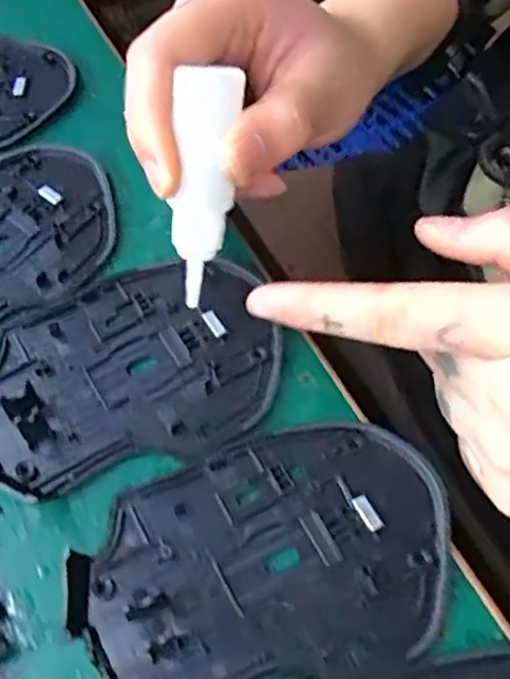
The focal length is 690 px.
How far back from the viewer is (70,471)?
0.718ft

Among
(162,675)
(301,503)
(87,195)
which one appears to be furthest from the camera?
(87,195)

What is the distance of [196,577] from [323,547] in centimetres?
3.9

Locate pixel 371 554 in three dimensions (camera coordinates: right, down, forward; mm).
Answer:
(33, 64, 216)

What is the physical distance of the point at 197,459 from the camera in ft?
0.739

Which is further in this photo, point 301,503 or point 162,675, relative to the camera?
point 301,503

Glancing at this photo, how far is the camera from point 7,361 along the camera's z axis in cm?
23.5

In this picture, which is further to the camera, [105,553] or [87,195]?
[87,195]

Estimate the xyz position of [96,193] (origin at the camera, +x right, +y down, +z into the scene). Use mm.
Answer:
(-65, -59, 272)

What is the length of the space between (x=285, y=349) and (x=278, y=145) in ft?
0.235

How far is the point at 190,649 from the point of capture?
0.652ft

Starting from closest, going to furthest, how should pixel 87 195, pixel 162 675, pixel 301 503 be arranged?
pixel 162 675 → pixel 301 503 → pixel 87 195

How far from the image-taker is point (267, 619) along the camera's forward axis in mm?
205

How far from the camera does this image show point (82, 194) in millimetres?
271

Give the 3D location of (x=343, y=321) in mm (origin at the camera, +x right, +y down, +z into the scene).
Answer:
(26, -6, 221)

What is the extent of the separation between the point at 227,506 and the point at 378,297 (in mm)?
80

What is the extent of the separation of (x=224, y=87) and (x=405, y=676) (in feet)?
0.580

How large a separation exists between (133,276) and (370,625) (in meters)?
0.139

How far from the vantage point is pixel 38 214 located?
266mm

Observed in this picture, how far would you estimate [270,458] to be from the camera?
0.228 m

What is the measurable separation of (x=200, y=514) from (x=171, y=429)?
3.0 cm

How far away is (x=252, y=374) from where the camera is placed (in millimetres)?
240
